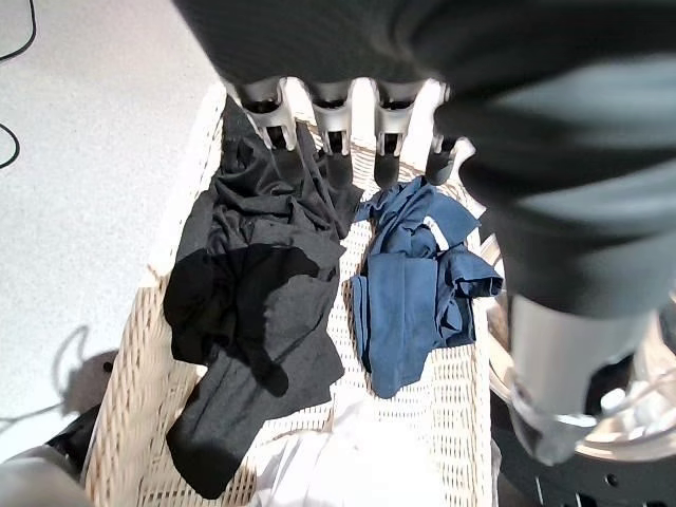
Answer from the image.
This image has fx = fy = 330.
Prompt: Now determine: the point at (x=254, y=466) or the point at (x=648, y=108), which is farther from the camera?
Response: The point at (x=254, y=466).

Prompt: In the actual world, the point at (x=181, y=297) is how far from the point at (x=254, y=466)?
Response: 16.8 centimetres.

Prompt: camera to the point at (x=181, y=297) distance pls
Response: 27.5 centimetres.

